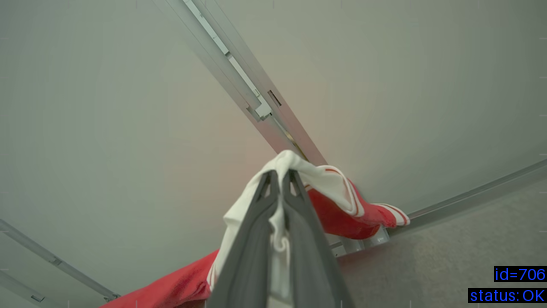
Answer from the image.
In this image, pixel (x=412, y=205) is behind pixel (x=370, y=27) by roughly 0.13 m.
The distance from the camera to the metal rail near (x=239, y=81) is 0.38 m.
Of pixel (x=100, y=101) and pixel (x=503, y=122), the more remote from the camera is pixel (x=100, y=101).
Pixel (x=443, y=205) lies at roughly 0.43 m from the camera.
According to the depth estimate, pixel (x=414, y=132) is 0.38 m from the camera.
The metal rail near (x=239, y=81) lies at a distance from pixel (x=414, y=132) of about 0.33 m.
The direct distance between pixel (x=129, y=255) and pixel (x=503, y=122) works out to 1.01 m.
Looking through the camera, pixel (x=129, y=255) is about 0.68 m away.
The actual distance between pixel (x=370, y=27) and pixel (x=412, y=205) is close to 0.36 m.
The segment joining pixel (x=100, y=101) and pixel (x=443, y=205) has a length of 0.76 m.
